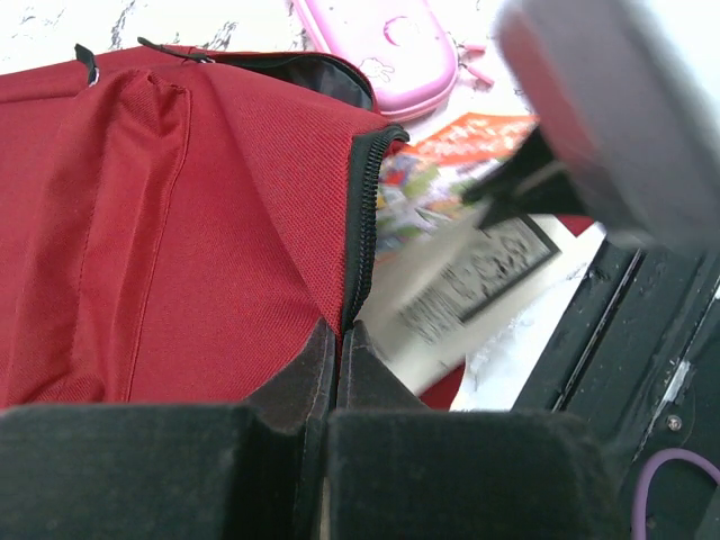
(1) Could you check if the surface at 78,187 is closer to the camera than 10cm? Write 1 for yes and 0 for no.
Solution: 0
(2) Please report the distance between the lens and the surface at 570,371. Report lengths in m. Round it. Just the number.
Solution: 0.35
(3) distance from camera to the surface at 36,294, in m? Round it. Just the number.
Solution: 0.26
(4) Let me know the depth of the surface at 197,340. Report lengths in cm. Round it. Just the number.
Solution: 23
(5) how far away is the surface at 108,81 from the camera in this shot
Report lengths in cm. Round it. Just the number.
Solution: 28
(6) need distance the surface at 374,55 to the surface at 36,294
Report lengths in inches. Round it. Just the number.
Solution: 12
